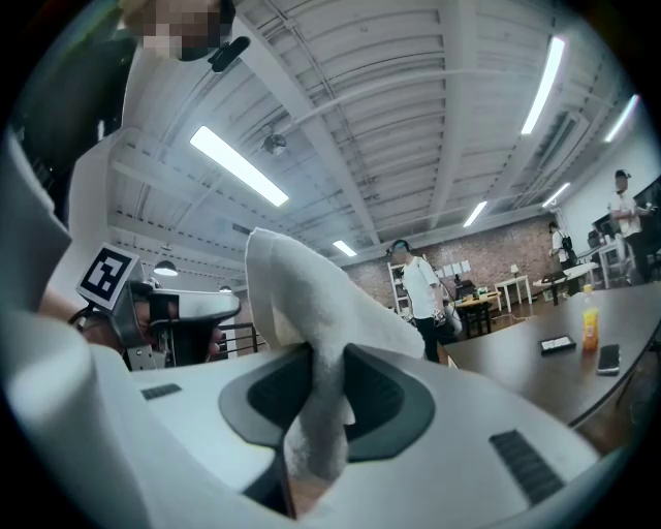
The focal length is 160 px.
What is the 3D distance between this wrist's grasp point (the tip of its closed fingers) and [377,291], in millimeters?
4845

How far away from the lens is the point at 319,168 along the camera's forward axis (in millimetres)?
2061

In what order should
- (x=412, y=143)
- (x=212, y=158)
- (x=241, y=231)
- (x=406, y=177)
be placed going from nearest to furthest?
(x=212, y=158), (x=412, y=143), (x=406, y=177), (x=241, y=231)

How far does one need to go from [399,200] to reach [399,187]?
49.3 centimetres

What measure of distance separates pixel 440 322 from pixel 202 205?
3.369m

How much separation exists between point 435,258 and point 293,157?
14.637ft

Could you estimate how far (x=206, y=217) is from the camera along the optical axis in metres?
2.584

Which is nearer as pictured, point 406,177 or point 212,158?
point 212,158

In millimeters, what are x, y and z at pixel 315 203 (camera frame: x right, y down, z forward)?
(-258, -1134, 2830)

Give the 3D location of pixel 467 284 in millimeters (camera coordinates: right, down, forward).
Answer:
(3456, 543, 3132)

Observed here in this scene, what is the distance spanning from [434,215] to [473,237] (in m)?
2.188

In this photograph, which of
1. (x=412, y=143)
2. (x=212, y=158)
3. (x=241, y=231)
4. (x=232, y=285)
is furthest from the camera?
(x=232, y=285)

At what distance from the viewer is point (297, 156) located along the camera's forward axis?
1799 millimetres

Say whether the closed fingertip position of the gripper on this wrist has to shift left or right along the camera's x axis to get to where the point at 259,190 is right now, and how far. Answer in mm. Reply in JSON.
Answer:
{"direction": "left", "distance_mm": 750}

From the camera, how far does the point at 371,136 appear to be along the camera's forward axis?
1614 mm

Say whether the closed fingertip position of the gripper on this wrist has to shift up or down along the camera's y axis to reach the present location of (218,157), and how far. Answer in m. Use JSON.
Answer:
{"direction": "up", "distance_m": 0.988}

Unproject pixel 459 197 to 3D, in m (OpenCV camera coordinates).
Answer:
(3.180, -1.596, 3.002)

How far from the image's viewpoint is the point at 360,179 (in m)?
2.360

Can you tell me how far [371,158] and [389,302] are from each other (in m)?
3.828

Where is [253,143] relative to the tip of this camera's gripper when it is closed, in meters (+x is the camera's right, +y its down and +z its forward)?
(-0.890, -1.477, 1.368)

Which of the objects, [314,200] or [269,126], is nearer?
[269,126]

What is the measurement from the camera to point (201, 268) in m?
4.889

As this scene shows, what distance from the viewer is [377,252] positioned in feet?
15.922

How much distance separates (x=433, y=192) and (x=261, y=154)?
3.247m

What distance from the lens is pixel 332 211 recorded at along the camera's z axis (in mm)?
3185

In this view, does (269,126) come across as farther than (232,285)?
No

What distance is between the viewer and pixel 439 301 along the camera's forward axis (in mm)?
1349
